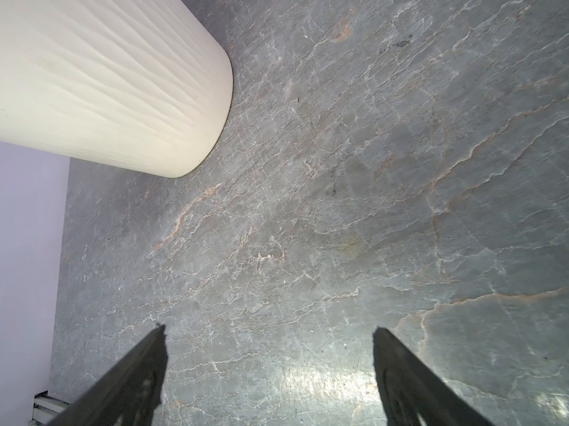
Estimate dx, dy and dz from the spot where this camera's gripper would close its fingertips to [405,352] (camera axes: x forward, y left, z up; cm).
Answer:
(-1.3, -4.6, 0.5)

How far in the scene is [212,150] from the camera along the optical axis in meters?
0.342

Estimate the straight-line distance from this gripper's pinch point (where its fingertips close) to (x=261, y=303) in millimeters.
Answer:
180

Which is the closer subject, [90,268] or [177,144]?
[177,144]

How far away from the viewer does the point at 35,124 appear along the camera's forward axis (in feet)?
0.657

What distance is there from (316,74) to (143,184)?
35.3cm

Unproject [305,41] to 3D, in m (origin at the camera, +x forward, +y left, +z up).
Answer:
(0.283, -0.024, 0.193)

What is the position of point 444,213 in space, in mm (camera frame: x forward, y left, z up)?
(196, -124, 0)

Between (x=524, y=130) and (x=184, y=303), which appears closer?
(x=524, y=130)

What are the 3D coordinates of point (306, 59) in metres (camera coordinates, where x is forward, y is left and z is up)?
(0.279, -0.025, 0.170)

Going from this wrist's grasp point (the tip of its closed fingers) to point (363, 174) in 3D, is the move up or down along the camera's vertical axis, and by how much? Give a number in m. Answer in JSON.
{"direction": "up", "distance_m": 0.082}

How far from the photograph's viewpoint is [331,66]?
26.2 cm

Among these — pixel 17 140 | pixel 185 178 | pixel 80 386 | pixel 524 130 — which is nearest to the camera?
pixel 524 130

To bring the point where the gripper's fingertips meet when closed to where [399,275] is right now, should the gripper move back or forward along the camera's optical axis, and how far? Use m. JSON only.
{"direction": "forward", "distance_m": 0.110}

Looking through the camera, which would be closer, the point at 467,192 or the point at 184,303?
the point at 467,192

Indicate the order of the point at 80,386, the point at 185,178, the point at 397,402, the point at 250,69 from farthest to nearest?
the point at 80,386 → the point at 185,178 → the point at 250,69 → the point at 397,402

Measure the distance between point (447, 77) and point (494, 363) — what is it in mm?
203

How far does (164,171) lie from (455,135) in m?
0.343

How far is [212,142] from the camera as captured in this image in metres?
0.333

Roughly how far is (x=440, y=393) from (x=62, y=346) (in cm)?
75.5

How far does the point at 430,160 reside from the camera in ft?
0.671

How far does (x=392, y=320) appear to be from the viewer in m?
0.205

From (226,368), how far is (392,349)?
0.845 feet

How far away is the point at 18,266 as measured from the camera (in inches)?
21.87

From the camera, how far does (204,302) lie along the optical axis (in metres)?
0.313

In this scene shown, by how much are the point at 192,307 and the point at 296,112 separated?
273 mm

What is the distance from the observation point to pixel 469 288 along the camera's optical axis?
7.21 inches
